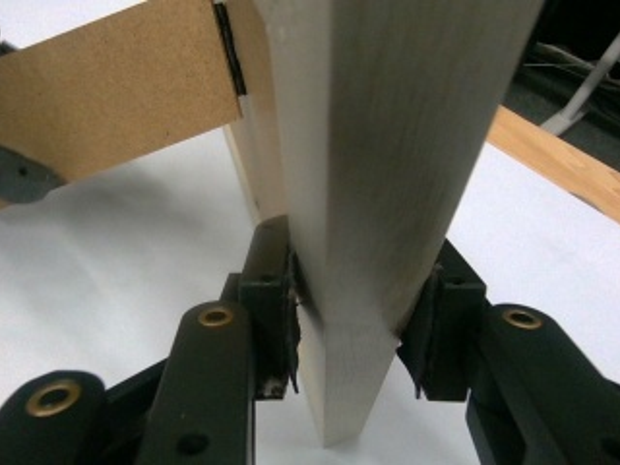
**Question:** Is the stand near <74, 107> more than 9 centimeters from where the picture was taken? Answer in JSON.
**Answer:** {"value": true}

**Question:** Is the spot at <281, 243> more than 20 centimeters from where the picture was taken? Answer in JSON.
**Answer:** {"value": false}

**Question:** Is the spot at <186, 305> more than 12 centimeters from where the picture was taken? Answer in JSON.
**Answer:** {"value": true}

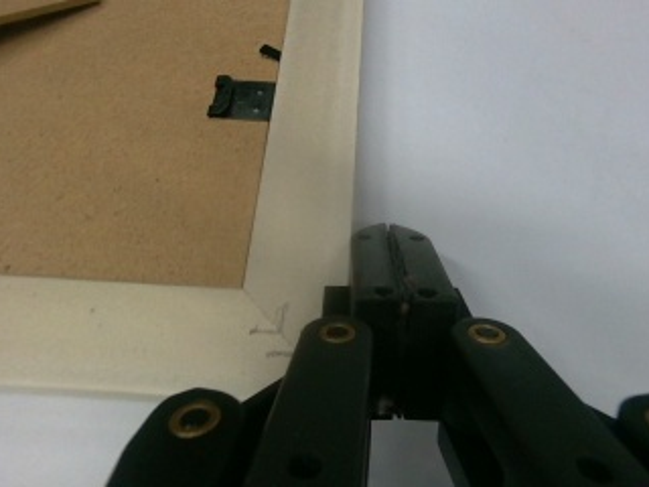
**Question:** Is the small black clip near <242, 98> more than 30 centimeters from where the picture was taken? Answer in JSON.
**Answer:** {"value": false}

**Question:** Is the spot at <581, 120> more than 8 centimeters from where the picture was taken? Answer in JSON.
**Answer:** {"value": true}

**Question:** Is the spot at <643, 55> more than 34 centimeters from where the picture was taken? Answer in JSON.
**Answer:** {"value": false}

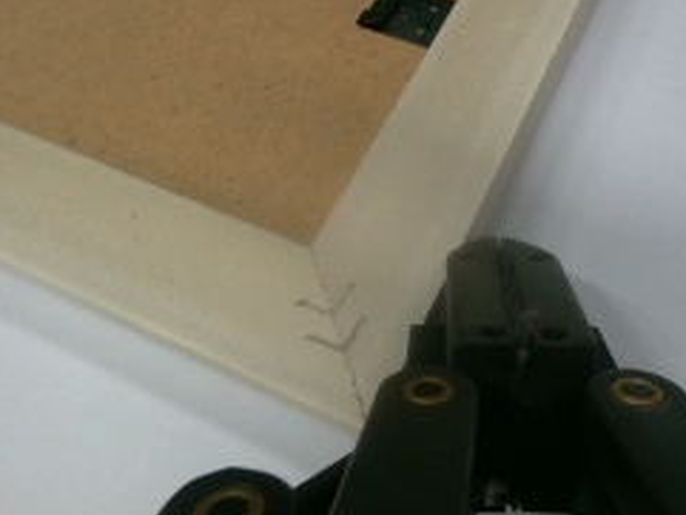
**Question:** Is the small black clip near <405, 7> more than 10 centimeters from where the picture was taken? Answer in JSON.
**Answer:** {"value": true}

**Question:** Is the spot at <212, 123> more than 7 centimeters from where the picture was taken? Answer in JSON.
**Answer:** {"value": true}

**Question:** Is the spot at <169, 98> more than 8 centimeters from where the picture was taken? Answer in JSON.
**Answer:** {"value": true}

